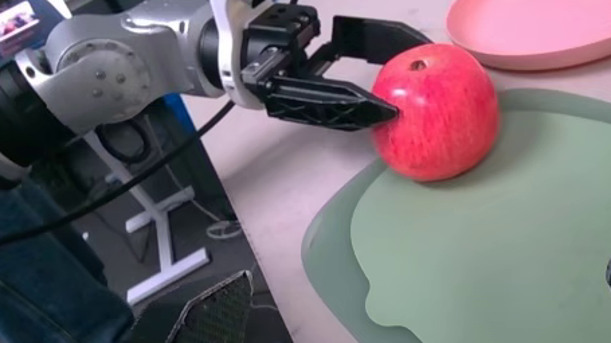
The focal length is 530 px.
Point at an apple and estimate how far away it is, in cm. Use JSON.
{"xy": [442, 133], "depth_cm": 28.2}
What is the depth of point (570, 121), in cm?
31.5
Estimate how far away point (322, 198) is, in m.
0.365
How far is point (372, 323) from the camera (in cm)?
27.3
